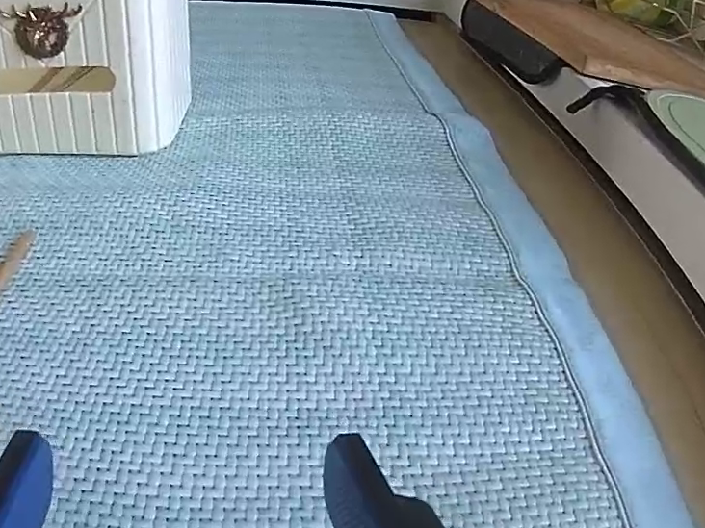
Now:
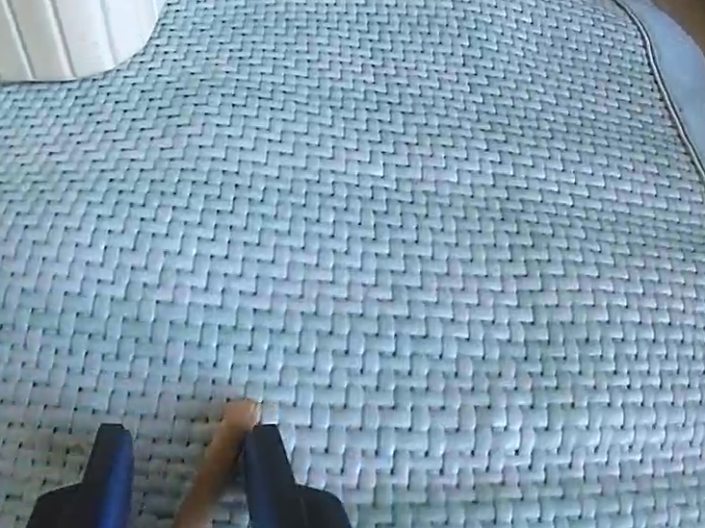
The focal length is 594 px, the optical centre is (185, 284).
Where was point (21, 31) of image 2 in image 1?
[116, 126]
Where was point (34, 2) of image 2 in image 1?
[125, 111]
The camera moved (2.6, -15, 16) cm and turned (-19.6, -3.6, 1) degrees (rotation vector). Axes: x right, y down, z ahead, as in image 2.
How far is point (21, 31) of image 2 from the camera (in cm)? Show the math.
Match in image 1: (116, 126)
Lens distortion: too large to triangulate
Estimated depth ≈ 17.4 cm
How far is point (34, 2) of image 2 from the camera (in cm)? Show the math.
Match in image 1: (125, 111)
Lens distortion: too large to triangulate
Estimated depth ≈ 16.3 cm
